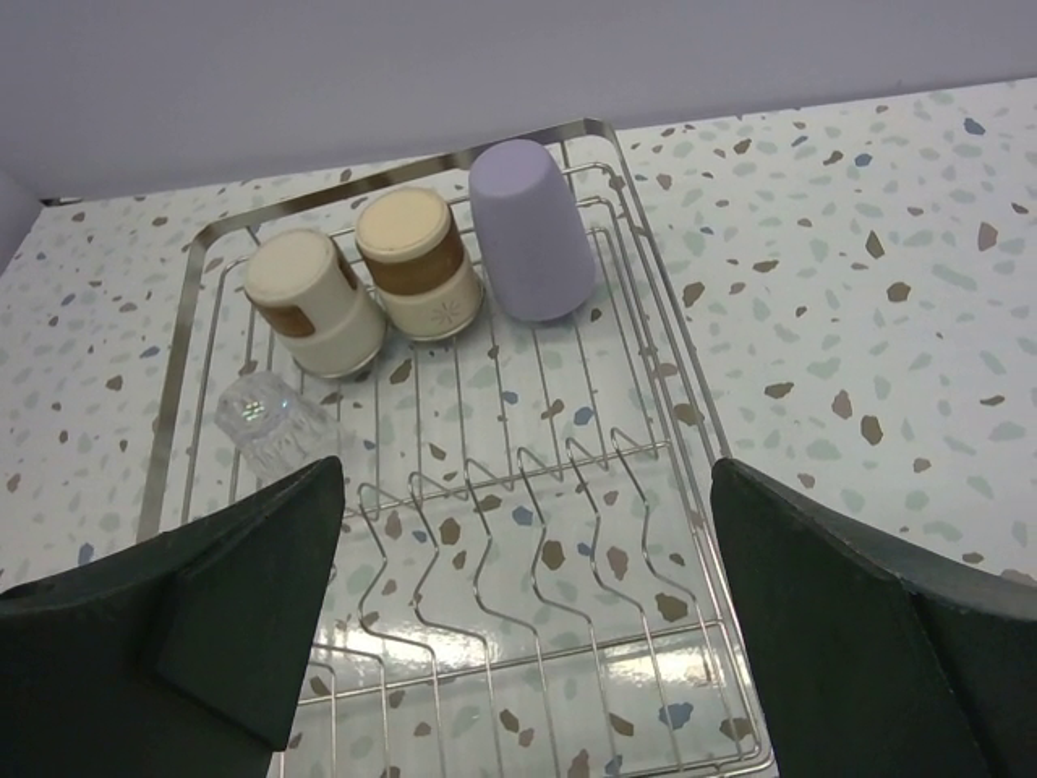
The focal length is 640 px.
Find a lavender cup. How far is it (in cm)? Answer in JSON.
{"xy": [538, 255], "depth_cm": 40.8}
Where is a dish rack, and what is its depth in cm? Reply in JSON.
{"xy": [527, 619], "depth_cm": 38.2}
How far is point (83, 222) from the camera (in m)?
0.687
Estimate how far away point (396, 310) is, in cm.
44.8
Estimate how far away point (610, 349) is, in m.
0.467
